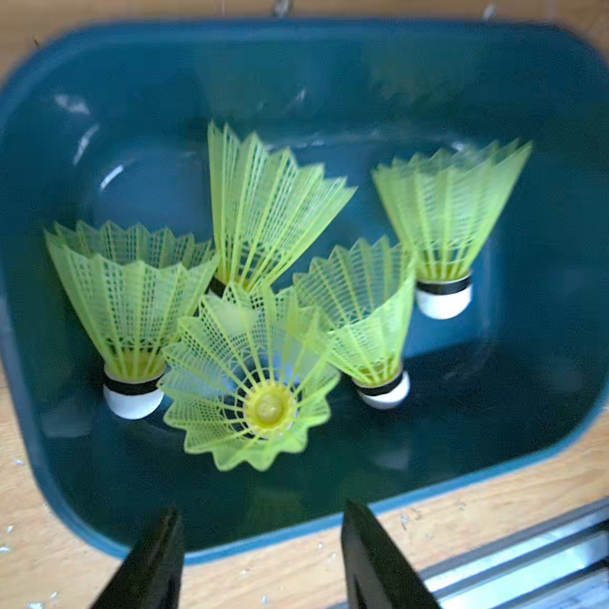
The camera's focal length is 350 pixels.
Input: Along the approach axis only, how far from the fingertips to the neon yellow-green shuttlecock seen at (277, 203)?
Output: 9.0 cm from the fingertips.
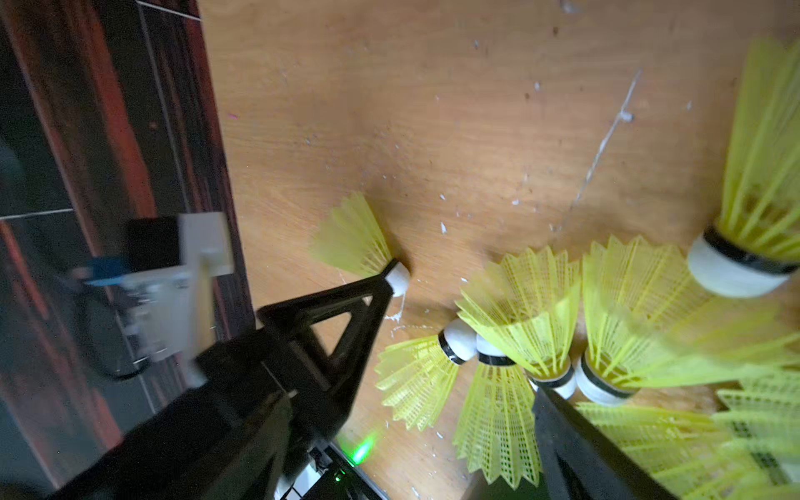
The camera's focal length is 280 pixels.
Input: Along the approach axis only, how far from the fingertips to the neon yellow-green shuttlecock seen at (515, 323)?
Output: 5.0 cm from the fingertips.
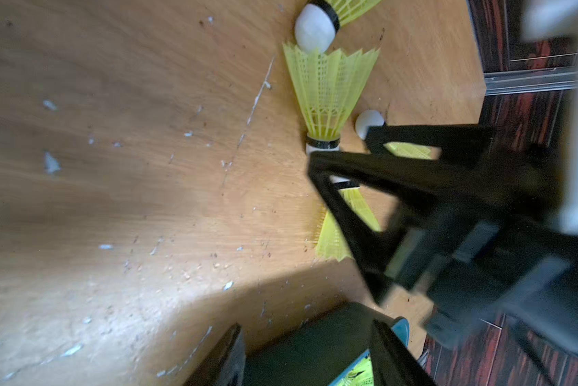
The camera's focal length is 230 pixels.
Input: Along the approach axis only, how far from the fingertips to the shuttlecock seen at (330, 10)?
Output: 12.2 cm from the fingertips.
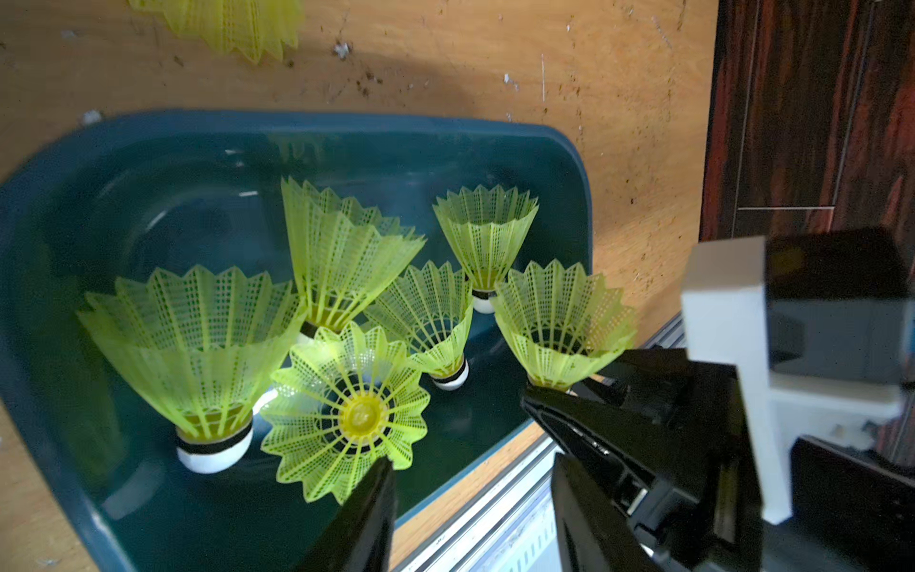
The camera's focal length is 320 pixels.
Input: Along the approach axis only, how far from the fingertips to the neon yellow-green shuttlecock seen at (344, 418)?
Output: 5.0 cm from the fingertips.
